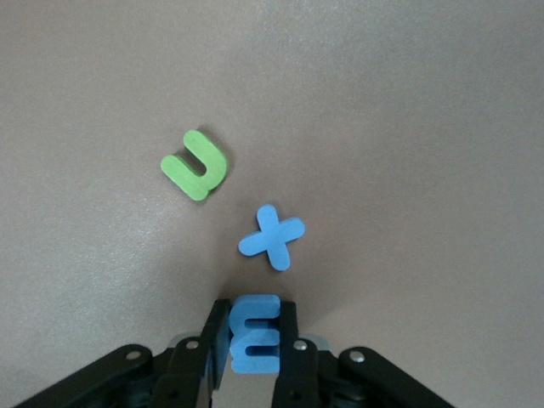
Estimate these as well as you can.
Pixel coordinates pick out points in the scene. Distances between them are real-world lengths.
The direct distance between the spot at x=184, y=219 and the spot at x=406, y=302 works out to 11.2 cm.
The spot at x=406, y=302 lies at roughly 15.7 cm from the camera.
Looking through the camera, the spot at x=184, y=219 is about 15.0 cm away.
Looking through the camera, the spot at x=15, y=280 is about 15.5 cm away.
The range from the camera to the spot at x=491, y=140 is 14.5 cm.
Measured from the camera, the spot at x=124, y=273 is 15.5 cm away.
